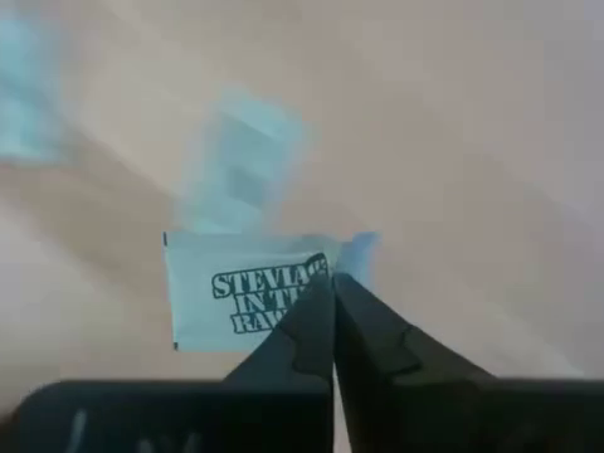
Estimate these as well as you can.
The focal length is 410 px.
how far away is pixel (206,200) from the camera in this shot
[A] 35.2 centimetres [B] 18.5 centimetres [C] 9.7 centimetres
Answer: B
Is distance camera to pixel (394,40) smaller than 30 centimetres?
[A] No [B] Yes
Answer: B
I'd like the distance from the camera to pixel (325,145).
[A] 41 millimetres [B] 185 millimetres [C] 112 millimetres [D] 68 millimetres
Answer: B
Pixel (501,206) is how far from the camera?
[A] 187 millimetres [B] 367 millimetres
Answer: A
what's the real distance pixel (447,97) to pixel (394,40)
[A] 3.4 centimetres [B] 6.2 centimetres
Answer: A
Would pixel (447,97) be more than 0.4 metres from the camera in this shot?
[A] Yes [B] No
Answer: B
